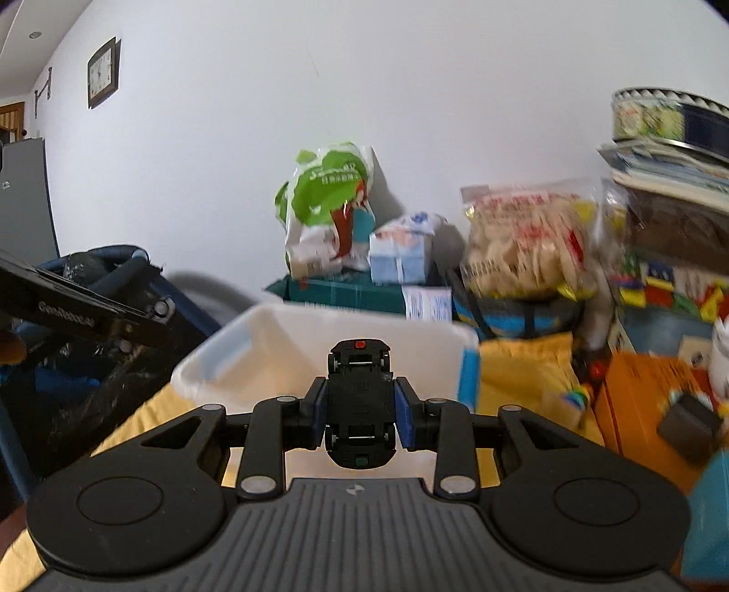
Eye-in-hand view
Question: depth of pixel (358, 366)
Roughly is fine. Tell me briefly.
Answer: The depth of pixel (358, 366) is 6 inches.

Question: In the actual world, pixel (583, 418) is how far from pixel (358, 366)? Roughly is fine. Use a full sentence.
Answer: The actual distance between pixel (583, 418) and pixel (358, 366) is close to 16 inches.

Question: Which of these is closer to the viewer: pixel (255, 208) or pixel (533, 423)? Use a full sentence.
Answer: Of pixel (255, 208) and pixel (533, 423), the shallower in depth is pixel (533, 423).

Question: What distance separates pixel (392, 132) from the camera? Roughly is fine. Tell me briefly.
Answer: The image puts pixel (392, 132) at a depth of 26 inches.

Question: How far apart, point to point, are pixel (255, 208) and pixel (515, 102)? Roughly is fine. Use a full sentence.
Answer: The vector from pixel (255, 208) to pixel (515, 102) has a length of 28 inches.

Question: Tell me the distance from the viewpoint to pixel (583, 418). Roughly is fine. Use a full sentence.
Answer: As far as I can tell, pixel (583, 418) is 14 inches from the camera.

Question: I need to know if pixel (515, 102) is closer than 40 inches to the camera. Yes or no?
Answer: Yes.

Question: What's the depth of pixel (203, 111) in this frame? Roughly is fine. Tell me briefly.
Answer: The camera's distance to pixel (203, 111) comes out to 32 inches.

